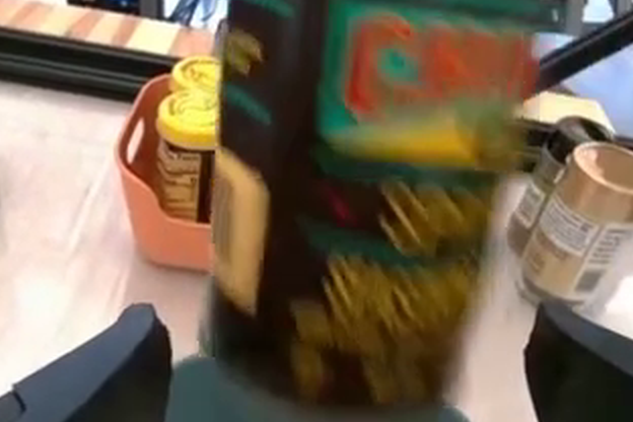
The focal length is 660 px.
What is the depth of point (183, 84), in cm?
42.0
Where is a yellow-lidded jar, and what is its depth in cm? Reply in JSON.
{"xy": [187, 108], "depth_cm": 39.5}
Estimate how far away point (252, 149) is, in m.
0.10
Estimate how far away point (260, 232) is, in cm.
9.8
